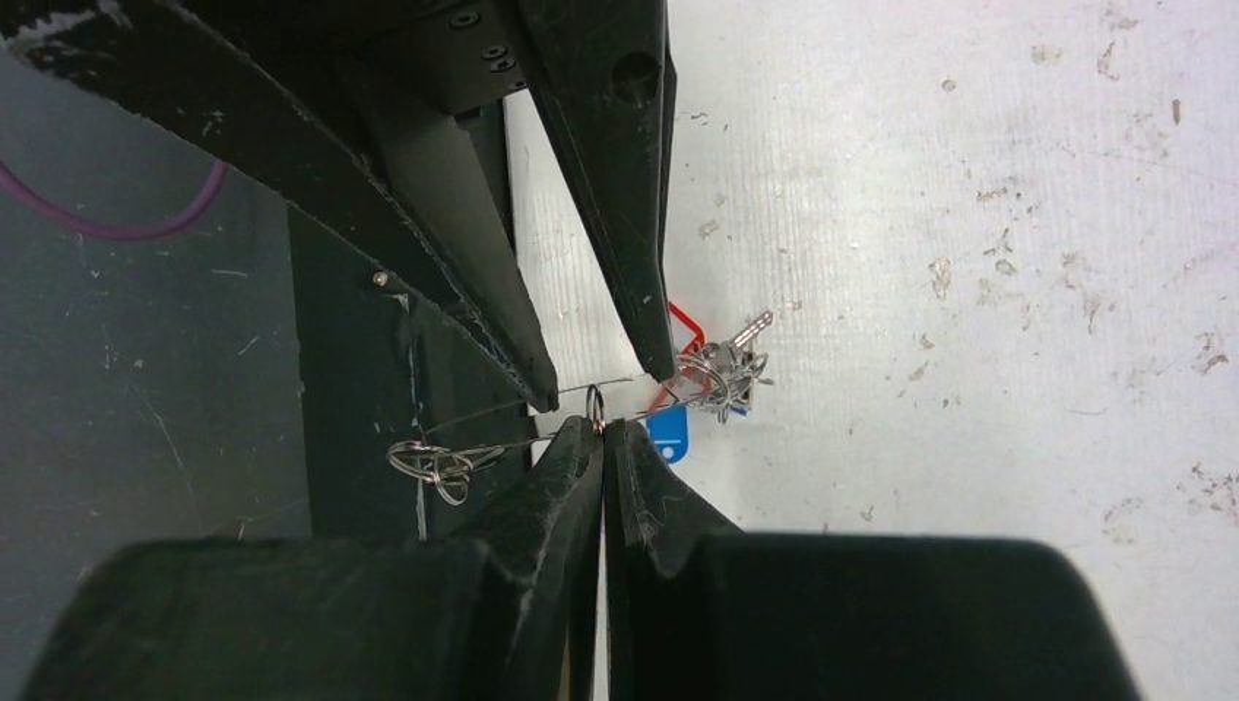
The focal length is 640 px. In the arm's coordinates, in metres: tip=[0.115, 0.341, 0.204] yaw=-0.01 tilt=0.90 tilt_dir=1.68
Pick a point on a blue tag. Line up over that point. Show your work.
Blue tag: at (668, 422)
Where the gripper would land: (661, 389)
Offset right in the image ≈ 0.003 m
Offset up in the image ≈ -0.019 m
Image right, in the arm's axes = (cos(yaw), sin(yaw)) = (cos(-0.01), sin(-0.01)) = (1.000, -0.010)
Image up, in the arm's axes = (-sin(yaw), cos(yaw)) = (0.010, 1.000)
Move = offset right · image right + offset up · image up = 0.003 · (1.000, -0.010) + (-0.019) · (0.010, 1.000) = (0.003, -0.019) m
Target = tip + move = (0.115, 0.341) + (0.003, -0.019) = (0.118, 0.322) m
Length of the move = √(0.003² + (-0.019)²) = 0.019 m
Lined up already (within 0.02 m)? 0.019 < 0.02, so yes
